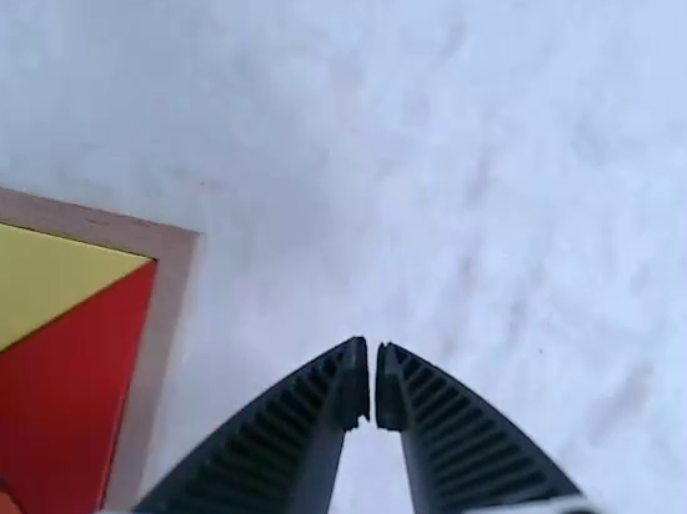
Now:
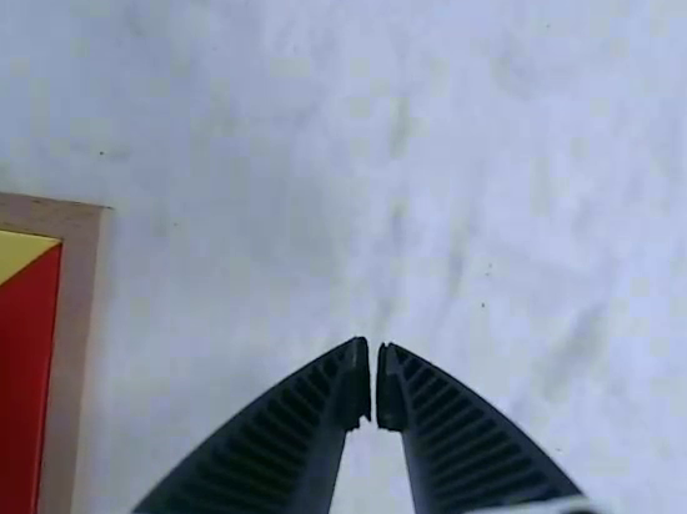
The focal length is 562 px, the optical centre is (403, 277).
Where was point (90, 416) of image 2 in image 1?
[162, 428]
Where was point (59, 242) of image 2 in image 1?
[154, 261]
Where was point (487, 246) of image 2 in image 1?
[548, 298]
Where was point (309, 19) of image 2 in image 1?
[403, 76]
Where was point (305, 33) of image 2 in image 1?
[399, 88]
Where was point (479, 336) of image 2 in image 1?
[533, 381]
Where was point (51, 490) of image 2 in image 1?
[118, 498]
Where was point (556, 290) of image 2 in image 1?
[608, 344]
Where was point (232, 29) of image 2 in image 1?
[333, 78]
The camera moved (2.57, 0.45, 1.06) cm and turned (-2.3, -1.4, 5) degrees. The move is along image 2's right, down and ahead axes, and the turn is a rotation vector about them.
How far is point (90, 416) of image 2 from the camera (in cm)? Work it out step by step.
In image 1: (162, 428)
Lens distortion: small
Corrected for the turn = (162, 428) rotated by (2.3, 1.4, -5) degrees = (193, 422)
Shift in x = 193 - 90 = 103 px
Pixels from centre = 193 - 403 = -210 px
Depth = (focal length · move right - pixels from centre · move ahead) / shift = (562 · 2.57 - (-210) · 1.06) / 103 = (1444.34 - (-222.6)) / 103 = 1666.94 / 103 = 16.2 cm
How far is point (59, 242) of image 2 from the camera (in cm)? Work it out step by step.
In image 1: (154, 261)
Lens distortion: small
Corrected for the turn = (154, 261) rotated by (2.3, 1.4, -5) degrees = (169, 260)
Shift in x = 169 - 59 = 110 px
Pixels from centre = 169 - 403 = -234 px
Depth = (focal length · move right - pixels from centre · move ahead) / shift = (562 · 2.57 - (-234) · 1.06) / 110 = (1444.34 - (-248.04)) / 110 = 1692.38 / 110 = 15.4 cm
